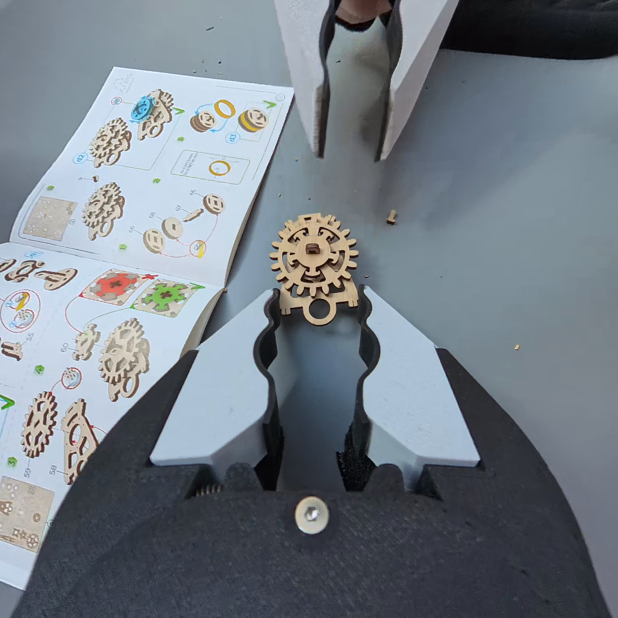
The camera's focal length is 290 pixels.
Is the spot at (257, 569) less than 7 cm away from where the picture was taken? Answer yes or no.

Yes.

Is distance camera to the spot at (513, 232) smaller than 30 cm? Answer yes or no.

Yes.

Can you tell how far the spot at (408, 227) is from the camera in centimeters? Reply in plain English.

16.6 cm from the camera.

